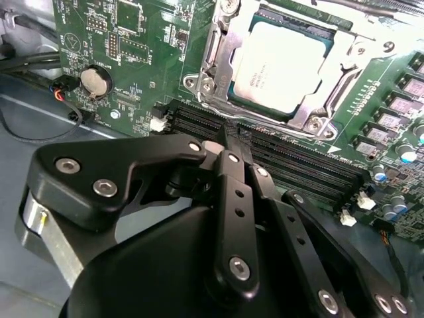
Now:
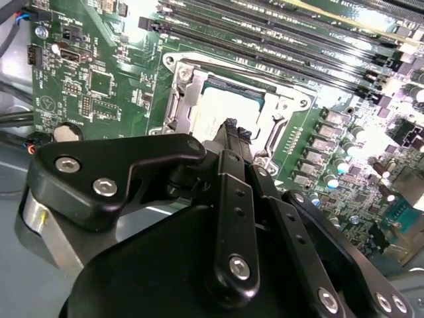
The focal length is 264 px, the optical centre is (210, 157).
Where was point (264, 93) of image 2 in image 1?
[333, 32]
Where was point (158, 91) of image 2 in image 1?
[196, 27]
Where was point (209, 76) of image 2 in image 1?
[261, 6]
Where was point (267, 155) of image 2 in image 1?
[326, 115]
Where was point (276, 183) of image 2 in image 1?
[332, 150]
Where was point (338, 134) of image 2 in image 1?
out of view
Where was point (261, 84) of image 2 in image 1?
[331, 18]
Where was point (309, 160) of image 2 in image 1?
[381, 125]
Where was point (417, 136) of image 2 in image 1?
out of view
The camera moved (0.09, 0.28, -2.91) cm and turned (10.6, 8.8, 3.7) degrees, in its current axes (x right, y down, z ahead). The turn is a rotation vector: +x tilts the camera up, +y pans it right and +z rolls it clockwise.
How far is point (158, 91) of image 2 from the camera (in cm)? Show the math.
In image 1: (196, 27)
Lens distortion: small
With the camera's turn undone = (196, 27) rotated by (-10.6, -8.8, -3.7) degrees = (150, 84)
Shift in x = 150 - 158 = -8 px, too small to triangulate
Depth ≈ 18.4 cm
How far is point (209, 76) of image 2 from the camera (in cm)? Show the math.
In image 1: (261, 6)
Lens distortion: small
With the camera's turn undone = (261, 6) rotated by (-10.6, -8.8, -3.7) degrees = (210, 65)
Shift in y = 65 - 76 = -11 px
Pixels from centre = 65 - 157 = -92 px
Depth = (focal length · move down - pixels from centre · move ahead) / shift = (264 · 0.28 - (-92) · (-2.91)) / (-11) = (73.92 - 267.72) / (-11) = -193.8 / (-11) = 17.6 cm
